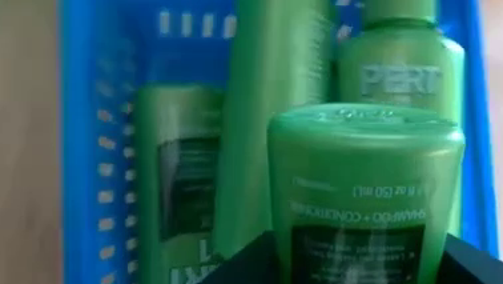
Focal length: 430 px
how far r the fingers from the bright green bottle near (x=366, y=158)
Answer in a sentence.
The bright green bottle near (x=366, y=158) sits 4.1 cm from the gripper's fingertips.
